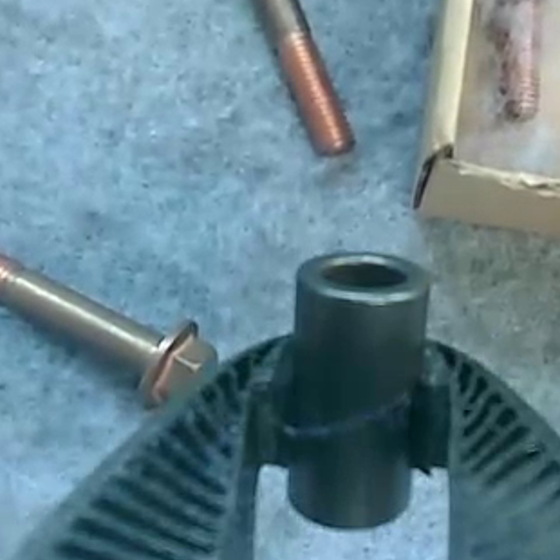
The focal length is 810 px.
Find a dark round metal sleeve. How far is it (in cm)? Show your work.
Location: (362, 302)
Opposite edges: (339, 527), (366, 255)
Size in pixels = sqrt((366 - 339)**2 + (527 - 255)**2) = 273 px
Physical size ~ 3.9 cm
Depth = focal length * physical size / size in pixels = 810 * 3.9 / 273 = 11.6 cm
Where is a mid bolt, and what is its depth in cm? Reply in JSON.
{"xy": [172, 362], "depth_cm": 17.0}
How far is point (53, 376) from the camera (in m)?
0.179
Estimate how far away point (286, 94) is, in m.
0.197
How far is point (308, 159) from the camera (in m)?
0.194
